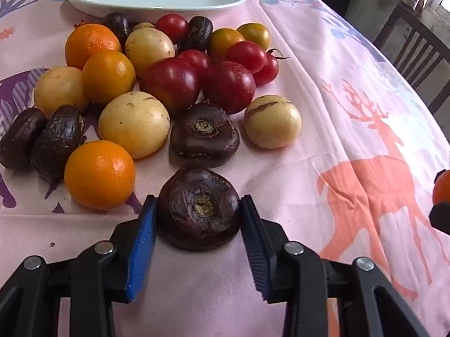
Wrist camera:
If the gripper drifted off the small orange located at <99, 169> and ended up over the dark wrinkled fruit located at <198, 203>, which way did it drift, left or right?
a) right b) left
a
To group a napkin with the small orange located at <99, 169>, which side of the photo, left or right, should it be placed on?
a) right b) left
b
